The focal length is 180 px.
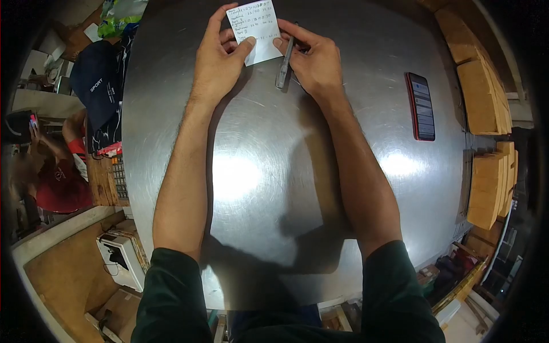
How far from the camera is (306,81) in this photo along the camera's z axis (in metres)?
0.221

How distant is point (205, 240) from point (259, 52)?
34.8 centimetres

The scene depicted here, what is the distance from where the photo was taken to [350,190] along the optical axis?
0.843 ft

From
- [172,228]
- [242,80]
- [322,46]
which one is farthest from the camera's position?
[242,80]

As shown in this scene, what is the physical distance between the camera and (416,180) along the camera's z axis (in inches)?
11.73

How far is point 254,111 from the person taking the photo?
0.273 metres

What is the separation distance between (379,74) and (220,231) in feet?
1.484

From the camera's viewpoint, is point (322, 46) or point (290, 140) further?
point (290, 140)

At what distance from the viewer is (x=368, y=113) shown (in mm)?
285

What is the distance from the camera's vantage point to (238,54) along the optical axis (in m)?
0.204

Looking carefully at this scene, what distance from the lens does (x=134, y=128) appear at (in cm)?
25.9

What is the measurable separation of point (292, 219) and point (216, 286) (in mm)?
224

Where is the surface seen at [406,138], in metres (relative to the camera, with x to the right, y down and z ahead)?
(0.290, -0.074, 0.285)

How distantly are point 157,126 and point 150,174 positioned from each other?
0.295 ft

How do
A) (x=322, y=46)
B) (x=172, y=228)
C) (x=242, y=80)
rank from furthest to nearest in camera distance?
(x=242, y=80), (x=172, y=228), (x=322, y=46)

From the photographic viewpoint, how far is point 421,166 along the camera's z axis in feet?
0.960

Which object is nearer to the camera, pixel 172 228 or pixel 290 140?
pixel 172 228

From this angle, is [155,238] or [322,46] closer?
[322,46]

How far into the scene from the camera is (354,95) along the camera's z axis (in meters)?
0.284

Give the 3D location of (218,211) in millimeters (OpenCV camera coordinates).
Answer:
(-88, 67, 294)

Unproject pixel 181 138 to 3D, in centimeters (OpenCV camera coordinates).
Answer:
(-11.8, -4.6, 21.4)

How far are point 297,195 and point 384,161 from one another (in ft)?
0.623

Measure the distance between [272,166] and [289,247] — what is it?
0.501 ft
